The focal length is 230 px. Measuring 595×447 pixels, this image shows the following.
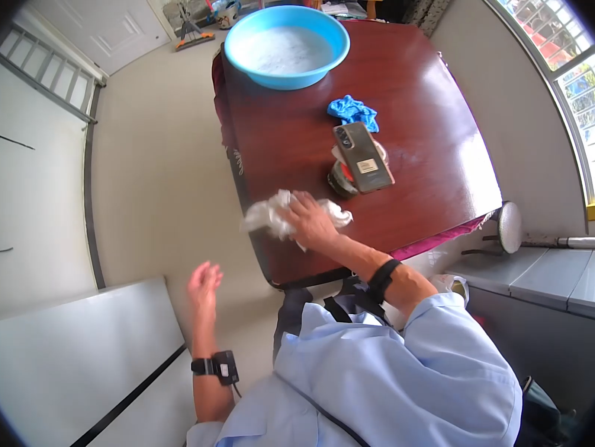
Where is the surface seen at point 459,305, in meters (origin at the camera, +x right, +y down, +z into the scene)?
(0.231, 0.117, 0.249)

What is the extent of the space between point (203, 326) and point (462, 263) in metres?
1.471

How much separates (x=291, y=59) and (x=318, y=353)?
730 millimetres

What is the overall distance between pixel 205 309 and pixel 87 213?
5.490 ft

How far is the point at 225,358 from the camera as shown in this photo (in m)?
0.359

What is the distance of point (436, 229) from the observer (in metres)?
0.582

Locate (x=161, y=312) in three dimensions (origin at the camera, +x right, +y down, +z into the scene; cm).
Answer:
(-79.4, 52.1, 109.1)

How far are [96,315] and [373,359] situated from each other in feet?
3.984

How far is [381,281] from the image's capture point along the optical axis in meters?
0.389

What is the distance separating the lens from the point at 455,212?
58.1 centimetres

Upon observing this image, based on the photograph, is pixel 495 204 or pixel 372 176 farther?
pixel 495 204

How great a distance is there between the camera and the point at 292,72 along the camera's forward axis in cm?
54.6

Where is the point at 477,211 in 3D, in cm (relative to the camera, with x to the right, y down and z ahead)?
(61.3, -4.0, 59.6)

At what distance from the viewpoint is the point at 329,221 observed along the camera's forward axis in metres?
0.526

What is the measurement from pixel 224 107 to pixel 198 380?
713mm

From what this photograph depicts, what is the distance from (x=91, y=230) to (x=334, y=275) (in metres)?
1.787

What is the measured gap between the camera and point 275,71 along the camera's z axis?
541 millimetres

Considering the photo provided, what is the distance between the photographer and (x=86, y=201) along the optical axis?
3.991 ft

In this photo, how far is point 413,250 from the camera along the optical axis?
1.955ft
